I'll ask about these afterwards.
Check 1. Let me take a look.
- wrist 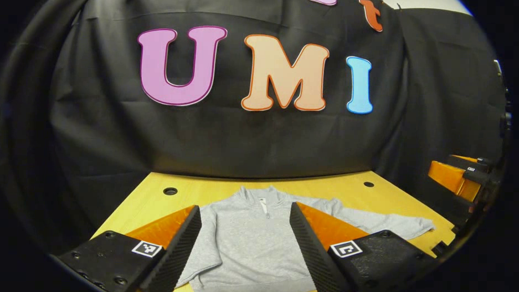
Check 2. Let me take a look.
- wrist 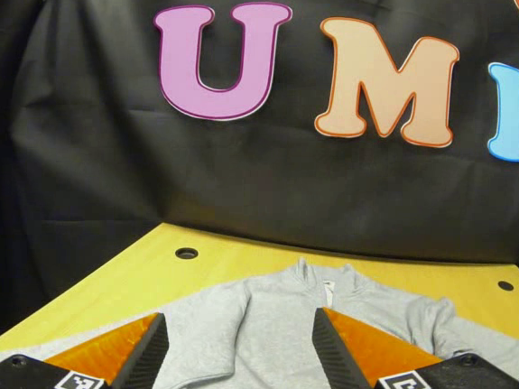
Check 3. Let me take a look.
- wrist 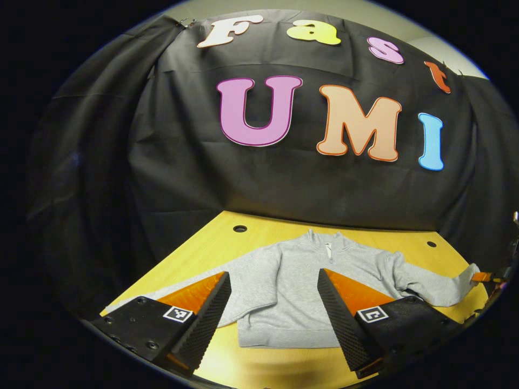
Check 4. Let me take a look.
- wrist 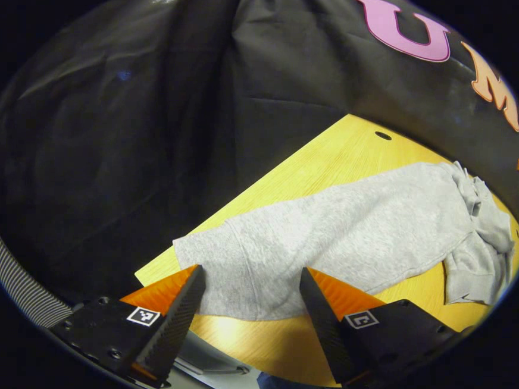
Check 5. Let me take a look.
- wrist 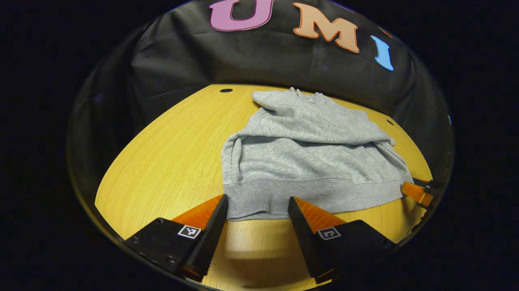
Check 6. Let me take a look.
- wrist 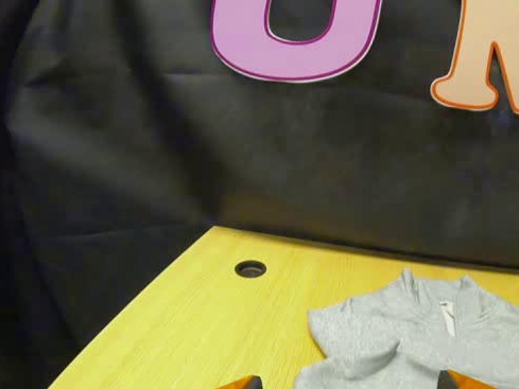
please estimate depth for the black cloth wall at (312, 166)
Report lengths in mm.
About 556mm
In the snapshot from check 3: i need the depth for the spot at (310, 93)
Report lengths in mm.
About 482mm
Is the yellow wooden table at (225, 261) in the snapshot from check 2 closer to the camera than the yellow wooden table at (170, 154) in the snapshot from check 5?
No
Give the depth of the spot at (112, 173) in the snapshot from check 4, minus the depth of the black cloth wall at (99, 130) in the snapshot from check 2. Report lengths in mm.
-338mm
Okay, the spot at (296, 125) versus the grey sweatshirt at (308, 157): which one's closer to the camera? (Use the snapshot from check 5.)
The grey sweatshirt at (308, 157)
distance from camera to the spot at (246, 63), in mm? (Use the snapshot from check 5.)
About 444mm
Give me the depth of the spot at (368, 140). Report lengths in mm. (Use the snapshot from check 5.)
About 204mm
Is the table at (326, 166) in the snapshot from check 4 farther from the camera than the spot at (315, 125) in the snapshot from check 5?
Yes
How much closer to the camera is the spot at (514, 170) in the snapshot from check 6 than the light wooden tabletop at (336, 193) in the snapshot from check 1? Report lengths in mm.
192mm
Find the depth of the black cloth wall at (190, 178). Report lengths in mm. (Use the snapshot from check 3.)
About 692mm
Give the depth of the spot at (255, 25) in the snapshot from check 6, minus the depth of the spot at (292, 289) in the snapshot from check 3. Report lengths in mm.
157mm
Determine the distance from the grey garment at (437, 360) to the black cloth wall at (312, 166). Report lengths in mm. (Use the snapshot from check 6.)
About 386mm
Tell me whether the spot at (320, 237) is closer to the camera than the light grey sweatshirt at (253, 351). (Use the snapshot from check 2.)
No
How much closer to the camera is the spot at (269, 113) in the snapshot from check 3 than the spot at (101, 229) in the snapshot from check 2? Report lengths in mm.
149mm
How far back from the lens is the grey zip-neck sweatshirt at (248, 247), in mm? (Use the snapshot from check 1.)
About 363mm
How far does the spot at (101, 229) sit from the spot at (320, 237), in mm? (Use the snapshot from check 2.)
About 573mm
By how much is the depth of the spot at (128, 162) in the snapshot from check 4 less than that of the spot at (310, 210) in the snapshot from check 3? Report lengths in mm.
309mm
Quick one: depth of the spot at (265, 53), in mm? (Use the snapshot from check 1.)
About 518mm
